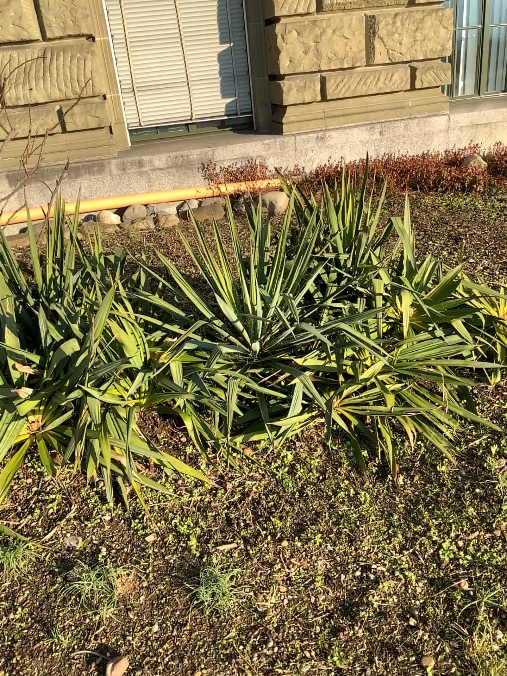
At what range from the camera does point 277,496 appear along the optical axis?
1.97 metres

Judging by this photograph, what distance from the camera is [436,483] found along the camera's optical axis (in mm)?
1977

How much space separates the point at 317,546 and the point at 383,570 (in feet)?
0.69

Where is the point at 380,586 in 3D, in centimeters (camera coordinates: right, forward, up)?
(37, 163, -74)

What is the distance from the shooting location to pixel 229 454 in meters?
2.13

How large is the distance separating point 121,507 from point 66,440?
1.10 ft

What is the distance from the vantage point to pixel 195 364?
7.12ft

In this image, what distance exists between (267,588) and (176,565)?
0.93 feet

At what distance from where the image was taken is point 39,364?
2.07 meters

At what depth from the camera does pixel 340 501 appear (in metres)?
1.93

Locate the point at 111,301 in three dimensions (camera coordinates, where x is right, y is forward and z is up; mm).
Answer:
(-522, 2070, 109)

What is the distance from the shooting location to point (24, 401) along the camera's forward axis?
2.00 meters

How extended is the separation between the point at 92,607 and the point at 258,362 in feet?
3.66

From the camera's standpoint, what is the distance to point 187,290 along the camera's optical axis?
2.07 metres

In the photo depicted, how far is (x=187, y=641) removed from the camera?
1494mm

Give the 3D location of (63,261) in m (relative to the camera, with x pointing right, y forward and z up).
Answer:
(-0.75, 2.22, 0.27)

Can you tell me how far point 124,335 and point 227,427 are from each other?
1.77 feet

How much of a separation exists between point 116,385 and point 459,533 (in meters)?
1.26

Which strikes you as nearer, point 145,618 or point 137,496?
point 145,618

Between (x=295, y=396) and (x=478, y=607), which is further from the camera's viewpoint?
(x=295, y=396)
